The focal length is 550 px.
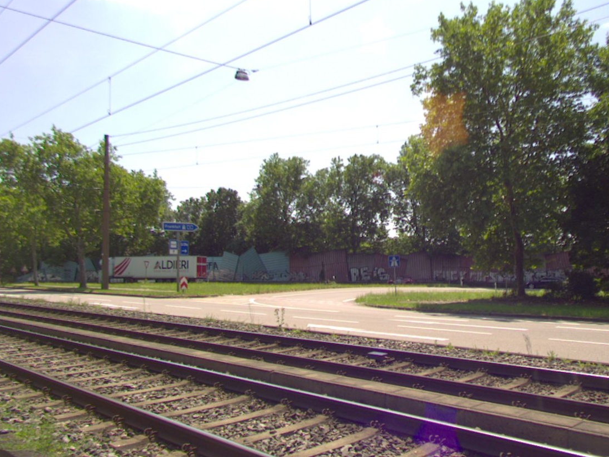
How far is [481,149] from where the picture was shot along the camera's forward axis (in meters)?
25.8

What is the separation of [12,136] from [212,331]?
4277 cm

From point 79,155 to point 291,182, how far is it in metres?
34.9

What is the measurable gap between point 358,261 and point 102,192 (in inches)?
1522

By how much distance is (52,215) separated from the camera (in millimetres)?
51095

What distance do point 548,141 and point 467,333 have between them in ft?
58.8

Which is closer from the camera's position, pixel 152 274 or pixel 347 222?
pixel 347 222

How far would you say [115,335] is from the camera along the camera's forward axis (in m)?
12.9

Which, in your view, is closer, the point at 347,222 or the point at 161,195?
the point at 161,195

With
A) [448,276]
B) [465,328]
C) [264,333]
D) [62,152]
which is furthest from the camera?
[448,276]

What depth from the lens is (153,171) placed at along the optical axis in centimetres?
5010

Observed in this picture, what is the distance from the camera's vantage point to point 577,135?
76.6 ft

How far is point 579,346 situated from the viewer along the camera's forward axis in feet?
32.6

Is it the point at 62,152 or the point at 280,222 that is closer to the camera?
the point at 62,152

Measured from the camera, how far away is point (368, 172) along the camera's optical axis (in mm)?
73714

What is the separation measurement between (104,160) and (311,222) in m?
37.5

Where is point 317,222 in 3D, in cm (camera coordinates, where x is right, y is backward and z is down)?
(211, -7794, -77)

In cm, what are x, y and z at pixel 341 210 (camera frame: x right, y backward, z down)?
(543, -7778, -242)

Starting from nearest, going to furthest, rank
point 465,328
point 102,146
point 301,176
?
point 465,328 < point 102,146 < point 301,176

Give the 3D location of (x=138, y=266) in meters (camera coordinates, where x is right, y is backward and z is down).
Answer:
(-23.34, -82.39, 5.35)

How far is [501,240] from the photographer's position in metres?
29.0

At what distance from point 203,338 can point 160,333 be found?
181 centimetres

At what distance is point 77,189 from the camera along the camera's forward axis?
52.6 meters
